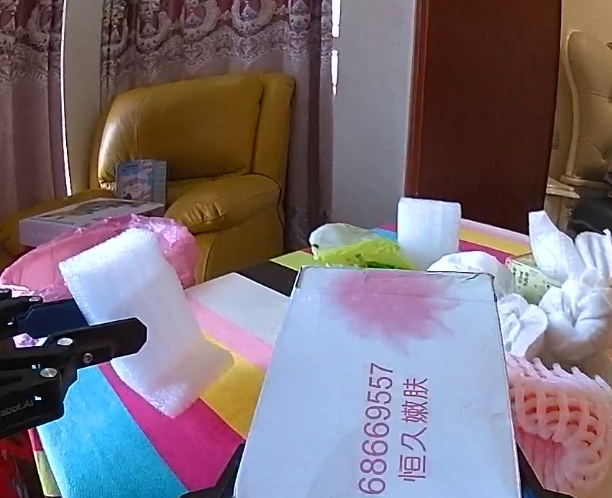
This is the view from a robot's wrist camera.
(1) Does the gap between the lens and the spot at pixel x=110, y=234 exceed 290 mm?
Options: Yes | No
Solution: Yes
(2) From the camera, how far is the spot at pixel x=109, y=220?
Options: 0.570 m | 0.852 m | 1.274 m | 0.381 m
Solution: 0.570 m
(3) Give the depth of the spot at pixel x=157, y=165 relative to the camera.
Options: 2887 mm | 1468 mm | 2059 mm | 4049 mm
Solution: 1468 mm
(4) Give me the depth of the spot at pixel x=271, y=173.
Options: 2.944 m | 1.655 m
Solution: 1.655 m
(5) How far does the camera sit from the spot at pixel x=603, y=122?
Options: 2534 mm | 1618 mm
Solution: 1618 mm
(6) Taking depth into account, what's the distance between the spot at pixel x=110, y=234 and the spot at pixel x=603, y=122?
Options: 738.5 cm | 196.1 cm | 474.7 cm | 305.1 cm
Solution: 196.1 cm
